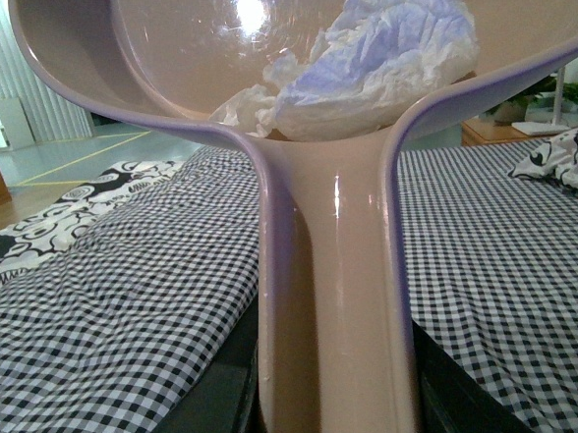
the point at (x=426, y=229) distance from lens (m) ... 0.952
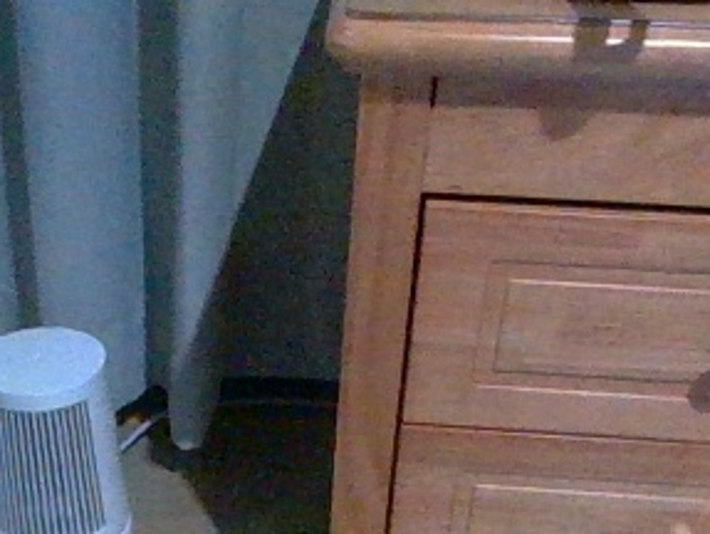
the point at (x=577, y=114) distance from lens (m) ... 0.536
